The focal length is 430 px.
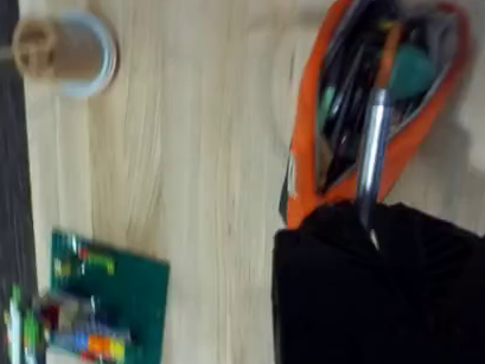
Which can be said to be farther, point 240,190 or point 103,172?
point 103,172

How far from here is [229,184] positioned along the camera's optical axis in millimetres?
451

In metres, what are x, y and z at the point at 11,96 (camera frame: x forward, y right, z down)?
(1.628, -0.842, -0.312)

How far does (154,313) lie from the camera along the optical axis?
1.688 feet

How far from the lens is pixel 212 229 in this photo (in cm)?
46.9

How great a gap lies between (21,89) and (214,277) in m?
1.427

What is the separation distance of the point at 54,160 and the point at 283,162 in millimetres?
280

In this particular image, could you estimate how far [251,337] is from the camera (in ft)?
1.573

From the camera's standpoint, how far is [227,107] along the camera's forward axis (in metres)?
0.434

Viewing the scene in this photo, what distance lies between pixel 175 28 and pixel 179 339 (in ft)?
1.139

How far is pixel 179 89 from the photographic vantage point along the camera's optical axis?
0.448 m

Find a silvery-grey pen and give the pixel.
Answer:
(374, 153)

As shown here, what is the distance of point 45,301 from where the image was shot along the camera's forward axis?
495 mm

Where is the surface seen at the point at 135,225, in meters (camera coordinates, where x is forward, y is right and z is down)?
(0.502, -0.121, 0.050)

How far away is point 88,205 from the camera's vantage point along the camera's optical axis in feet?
1.702

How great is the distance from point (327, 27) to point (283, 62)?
0.365 ft

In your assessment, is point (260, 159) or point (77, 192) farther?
point (77, 192)

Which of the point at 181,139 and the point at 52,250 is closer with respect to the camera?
the point at 181,139
